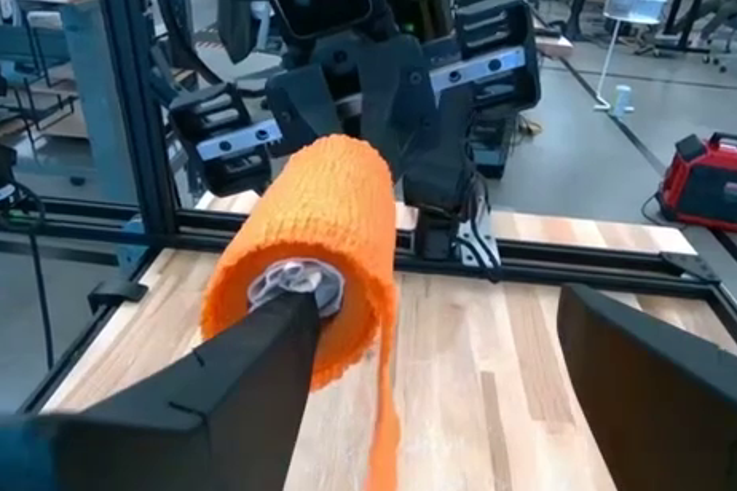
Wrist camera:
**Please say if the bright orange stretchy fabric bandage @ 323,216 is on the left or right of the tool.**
For the bright orange stretchy fabric bandage @ 323,216, it's left.

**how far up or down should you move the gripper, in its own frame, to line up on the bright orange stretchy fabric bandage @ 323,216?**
The TCP, moving up or down in gripper coordinates to center on the bright orange stretchy fabric bandage @ 323,216, needs to go 2.0cm up.

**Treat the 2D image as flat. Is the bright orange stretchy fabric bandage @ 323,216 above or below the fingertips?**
The bright orange stretchy fabric bandage @ 323,216 appears above the fingertips in the 2D image.

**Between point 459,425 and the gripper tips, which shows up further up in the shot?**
In the shot, the gripper tips appear further up.

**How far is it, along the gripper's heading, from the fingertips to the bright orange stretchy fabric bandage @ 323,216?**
0.6cm from the fingertips.

